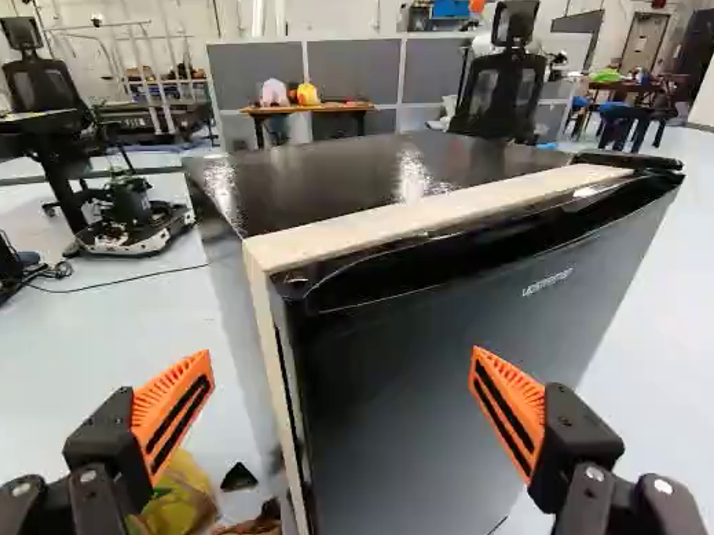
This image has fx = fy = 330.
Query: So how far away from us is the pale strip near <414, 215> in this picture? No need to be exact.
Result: Around 25 cm
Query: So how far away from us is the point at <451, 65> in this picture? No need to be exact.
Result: Around 309 cm
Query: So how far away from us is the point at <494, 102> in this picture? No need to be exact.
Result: Around 176 cm
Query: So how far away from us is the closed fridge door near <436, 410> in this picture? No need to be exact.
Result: Around 29 cm
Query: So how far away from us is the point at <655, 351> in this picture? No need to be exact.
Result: Around 128 cm
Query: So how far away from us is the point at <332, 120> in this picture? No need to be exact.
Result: Around 305 cm
